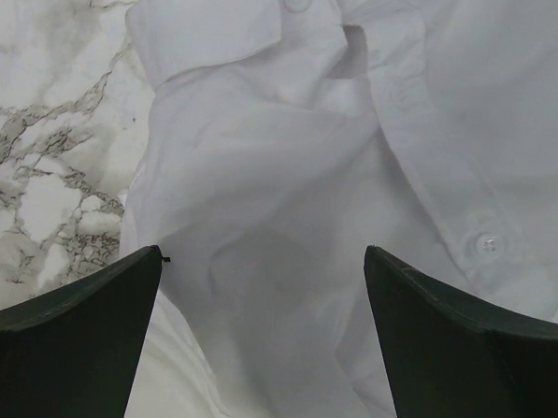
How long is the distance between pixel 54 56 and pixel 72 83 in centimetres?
2.1

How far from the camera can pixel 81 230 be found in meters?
0.251

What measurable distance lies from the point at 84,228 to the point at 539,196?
0.266 m

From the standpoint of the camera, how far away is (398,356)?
111 millimetres

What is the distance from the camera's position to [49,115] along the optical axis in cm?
24.0

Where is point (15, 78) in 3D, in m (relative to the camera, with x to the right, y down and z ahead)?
(-0.176, -0.087, 0.241)

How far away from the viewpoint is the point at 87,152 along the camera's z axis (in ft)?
0.783

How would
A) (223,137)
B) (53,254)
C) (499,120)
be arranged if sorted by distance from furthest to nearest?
(53,254) → (499,120) → (223,137)

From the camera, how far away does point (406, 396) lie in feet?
0.344

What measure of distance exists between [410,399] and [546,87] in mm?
162

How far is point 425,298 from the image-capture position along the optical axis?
9.1cm

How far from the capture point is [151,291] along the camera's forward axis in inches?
5.53

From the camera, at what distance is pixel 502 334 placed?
6.2 centimetres

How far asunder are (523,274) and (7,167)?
31.9cm

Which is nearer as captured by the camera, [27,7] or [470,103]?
[470,103]

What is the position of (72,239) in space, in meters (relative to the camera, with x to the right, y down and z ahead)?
(-0.145, 0.022, 0.254)

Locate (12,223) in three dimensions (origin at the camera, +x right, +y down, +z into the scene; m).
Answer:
(-0.195, 0.010, 0.264)

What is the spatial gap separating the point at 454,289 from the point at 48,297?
0.106m

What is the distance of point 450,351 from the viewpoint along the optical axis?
0.255 feet

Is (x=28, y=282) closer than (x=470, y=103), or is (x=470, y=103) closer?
(x=470, y=103)

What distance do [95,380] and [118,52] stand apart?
0.195 m

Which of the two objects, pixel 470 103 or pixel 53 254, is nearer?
pixel 470 103

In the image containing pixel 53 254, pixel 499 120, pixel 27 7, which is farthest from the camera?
pixel 53 254
